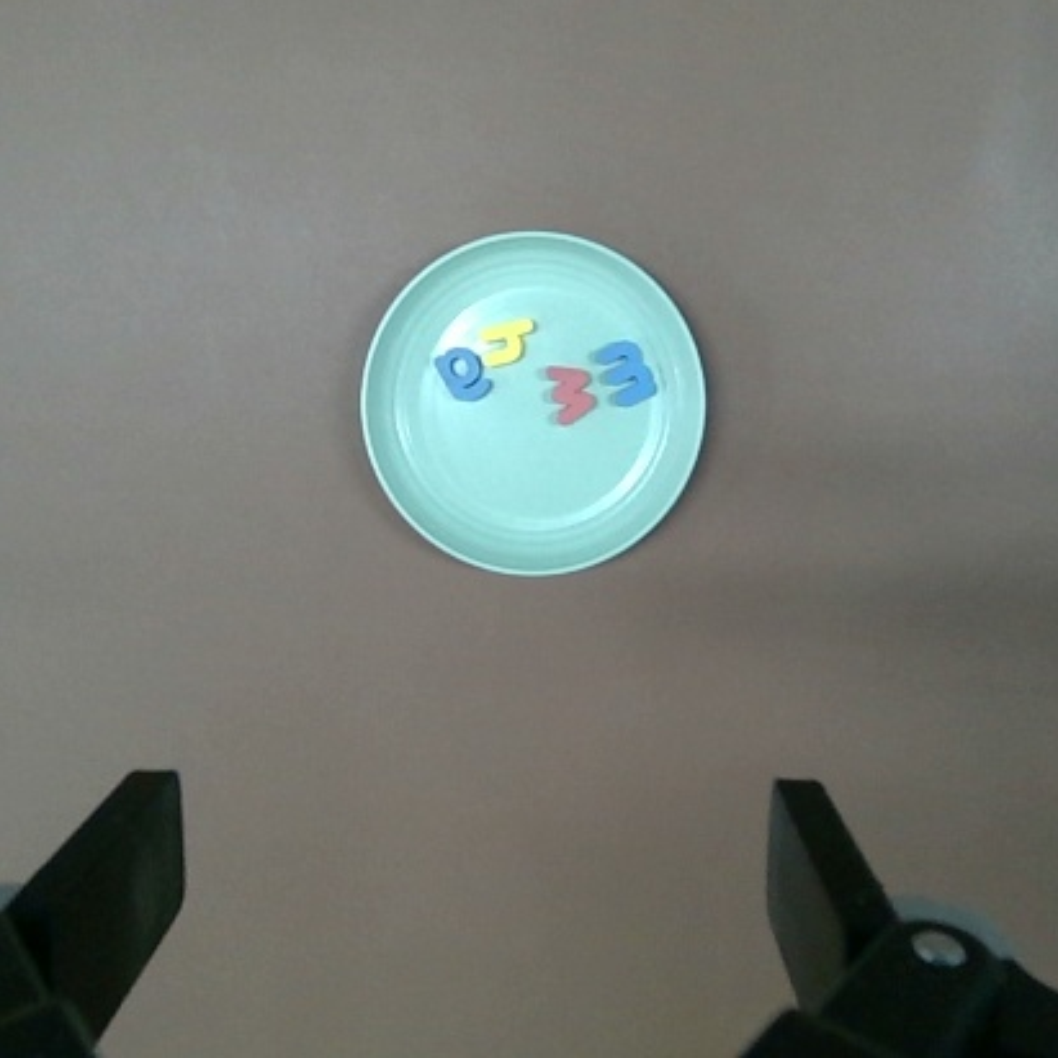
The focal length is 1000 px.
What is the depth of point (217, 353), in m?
0.602
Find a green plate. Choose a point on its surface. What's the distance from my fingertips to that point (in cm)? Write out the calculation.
Where the fingertips would meet: at (478, 828), depth: about 16.4 cm
Green plate: at (480, 531), depth: about 59.6 cm
Ahead = object depth - fingertip depth = 59.6 - 16.4 = 43.2 cm
Right of the fingertips: about -2.6 cm
Down from the fingertips: about -1.4 cm
Total distance = sqrt(ahead^2 + right^2 + down^2) = sqrt(43.2^2 + (-2.6)^2 + (-1.4)^2) = 43.3 cm
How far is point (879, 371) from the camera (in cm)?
59.7
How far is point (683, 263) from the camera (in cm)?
59.2
